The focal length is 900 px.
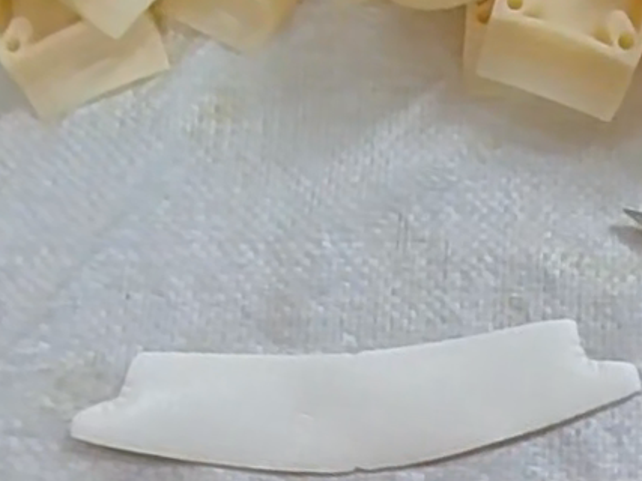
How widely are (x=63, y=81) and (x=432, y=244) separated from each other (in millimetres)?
127

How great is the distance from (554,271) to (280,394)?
89mm

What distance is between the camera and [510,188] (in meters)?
0.280

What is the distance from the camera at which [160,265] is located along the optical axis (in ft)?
0.942

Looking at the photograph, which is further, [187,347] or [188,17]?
[188,17]

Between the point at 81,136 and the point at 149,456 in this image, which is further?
the point at 81,136

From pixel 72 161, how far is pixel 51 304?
0.046m

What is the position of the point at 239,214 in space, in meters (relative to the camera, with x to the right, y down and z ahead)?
(-0.025, -0.008, 0.290)

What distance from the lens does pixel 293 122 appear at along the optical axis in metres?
0.295

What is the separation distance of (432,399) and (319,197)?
7.4cm

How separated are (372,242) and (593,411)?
0.277 feet

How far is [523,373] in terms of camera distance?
0.841 feet

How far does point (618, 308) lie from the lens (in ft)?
0.848

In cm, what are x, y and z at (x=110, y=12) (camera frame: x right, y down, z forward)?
(-6.2, -6.9, 29.2)

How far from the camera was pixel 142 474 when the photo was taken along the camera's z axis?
268mm

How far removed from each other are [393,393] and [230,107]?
107mm

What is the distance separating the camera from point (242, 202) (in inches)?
11.48

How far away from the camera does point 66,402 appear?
278 millimetres

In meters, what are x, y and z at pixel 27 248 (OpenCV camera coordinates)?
(-0.088, 0.003, 0.293)

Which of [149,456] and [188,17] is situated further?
[188,17]

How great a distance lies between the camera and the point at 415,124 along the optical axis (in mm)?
290
